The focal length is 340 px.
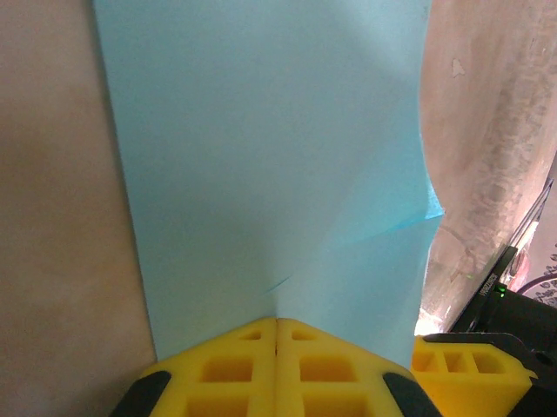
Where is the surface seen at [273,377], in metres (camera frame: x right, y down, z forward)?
(0.000, 0.031, 0.063)

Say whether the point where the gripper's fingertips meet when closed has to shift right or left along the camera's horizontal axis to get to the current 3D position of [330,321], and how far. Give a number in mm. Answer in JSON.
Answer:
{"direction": "right", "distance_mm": 18}

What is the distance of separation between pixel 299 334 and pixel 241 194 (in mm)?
37

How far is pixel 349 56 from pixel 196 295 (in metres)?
0.07

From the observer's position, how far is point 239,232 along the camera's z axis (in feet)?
0.24

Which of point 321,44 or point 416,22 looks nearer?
point 321,44

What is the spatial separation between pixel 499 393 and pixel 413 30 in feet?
0.44

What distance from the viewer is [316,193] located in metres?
0.09

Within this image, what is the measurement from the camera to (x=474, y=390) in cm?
13.0

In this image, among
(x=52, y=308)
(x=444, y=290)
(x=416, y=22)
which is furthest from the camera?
(x=444, y=290)

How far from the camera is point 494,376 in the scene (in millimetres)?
130

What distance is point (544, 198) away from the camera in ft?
1.81

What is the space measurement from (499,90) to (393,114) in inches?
4.73

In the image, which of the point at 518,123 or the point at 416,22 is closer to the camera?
the point at 416,22

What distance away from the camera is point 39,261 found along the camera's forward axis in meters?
0.05

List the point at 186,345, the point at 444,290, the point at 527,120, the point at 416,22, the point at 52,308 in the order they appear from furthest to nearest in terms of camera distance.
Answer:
1. the point at 527,120
2. the point at 444,290
3. the point at 416,22
4. the point at 186,345
5. the point at 52,308

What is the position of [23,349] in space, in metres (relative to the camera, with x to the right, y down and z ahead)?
(-0.037, 0.020, 0.050)

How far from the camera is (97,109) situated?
4.7cm

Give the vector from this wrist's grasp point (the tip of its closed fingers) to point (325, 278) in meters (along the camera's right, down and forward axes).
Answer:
(0.015, -0.014, 0.010)

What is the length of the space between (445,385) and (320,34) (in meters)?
0.13

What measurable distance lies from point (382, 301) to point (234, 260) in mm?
88

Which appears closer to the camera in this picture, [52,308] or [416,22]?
[52,308]

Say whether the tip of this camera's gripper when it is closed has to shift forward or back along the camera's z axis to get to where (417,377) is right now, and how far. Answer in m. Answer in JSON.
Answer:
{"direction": "forward", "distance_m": 0.042}

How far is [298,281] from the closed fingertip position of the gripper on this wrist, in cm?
1.6

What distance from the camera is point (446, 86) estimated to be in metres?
0.13

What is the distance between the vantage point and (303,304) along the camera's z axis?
0.10m

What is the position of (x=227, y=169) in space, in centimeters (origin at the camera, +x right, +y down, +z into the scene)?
(-0.9, -0.8, 6.6)
